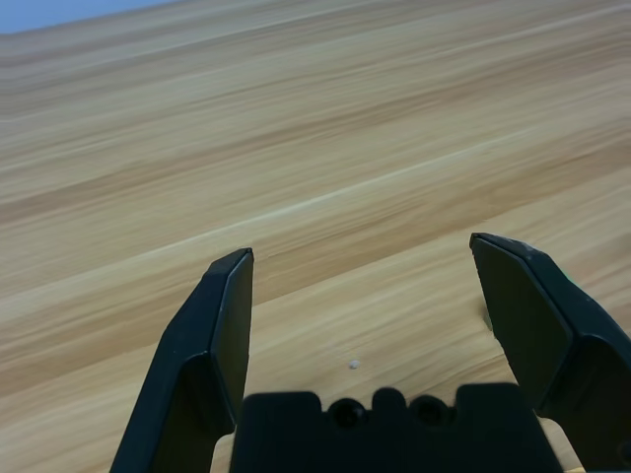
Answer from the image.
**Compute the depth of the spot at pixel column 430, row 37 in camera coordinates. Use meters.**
about 0.525 meters

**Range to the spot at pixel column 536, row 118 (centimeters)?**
about 38.7 centimeters

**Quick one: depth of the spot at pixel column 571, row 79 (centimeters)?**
about 43.2 centimeters

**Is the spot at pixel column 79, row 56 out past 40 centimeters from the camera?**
yes

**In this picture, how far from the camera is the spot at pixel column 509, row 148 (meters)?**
about 0.357 meters

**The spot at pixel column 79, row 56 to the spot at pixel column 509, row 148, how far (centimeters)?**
about 60.8 centimeters

